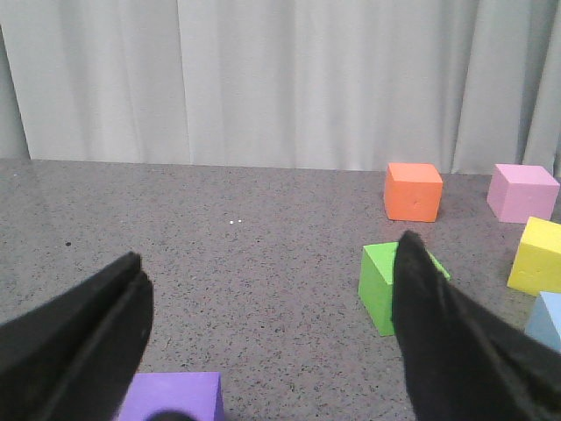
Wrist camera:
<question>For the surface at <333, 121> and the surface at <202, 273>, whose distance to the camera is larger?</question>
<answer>surface at <333, 121></answer>
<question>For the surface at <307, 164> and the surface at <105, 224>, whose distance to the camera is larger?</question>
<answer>surface at <307, 164></answer>
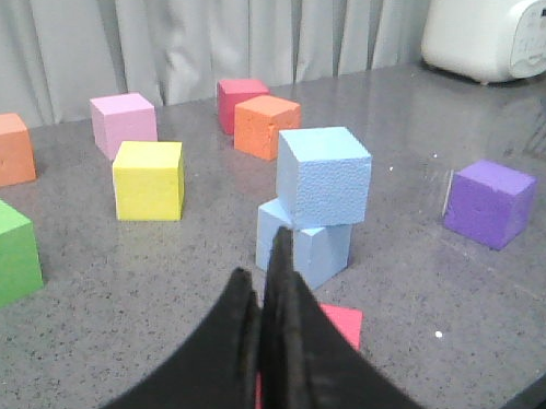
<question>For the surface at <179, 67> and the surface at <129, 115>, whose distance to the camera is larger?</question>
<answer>surface at <179, 67></answer>
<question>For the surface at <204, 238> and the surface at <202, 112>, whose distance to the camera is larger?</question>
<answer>surface at <202, 112></answer>
